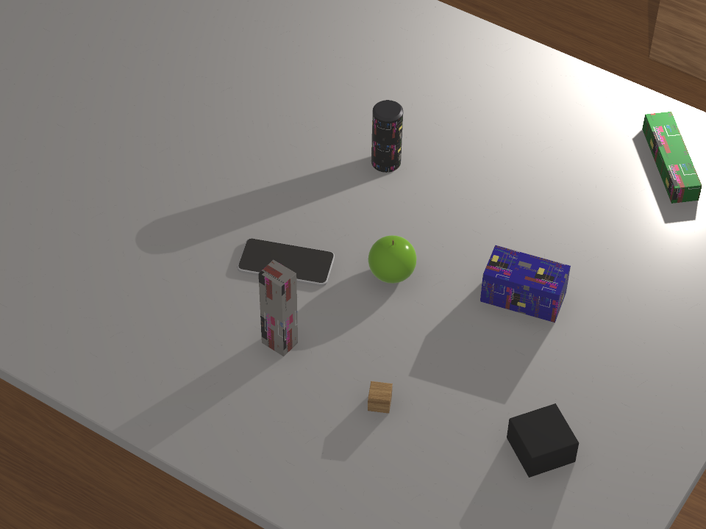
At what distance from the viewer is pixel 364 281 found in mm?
2796

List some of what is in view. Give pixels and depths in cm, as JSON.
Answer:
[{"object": "phone", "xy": [290, 256], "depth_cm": 281.8}, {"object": "cube", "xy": [379, 397], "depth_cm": 259.5}]

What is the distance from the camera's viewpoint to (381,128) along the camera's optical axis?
2880mm

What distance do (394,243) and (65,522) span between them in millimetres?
1161

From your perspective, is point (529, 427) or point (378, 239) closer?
point (529, 427)

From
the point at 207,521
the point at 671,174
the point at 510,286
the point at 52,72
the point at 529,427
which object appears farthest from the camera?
the point at 207,521

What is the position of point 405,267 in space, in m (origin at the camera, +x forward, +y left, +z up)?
(2.747, -0.087, -0.004)

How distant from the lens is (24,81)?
3.109m

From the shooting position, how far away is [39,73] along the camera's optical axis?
122.93 inches

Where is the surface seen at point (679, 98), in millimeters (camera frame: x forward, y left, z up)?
(4377, -859, 438)

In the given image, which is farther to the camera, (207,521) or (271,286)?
(207,521)

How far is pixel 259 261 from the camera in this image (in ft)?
9.223

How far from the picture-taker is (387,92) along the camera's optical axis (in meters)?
3.100

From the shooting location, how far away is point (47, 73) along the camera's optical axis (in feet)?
10.249

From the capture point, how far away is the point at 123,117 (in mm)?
3048

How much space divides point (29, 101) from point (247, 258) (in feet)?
1.872

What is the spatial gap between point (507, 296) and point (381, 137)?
1.237 feet

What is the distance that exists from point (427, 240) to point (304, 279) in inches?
9.11
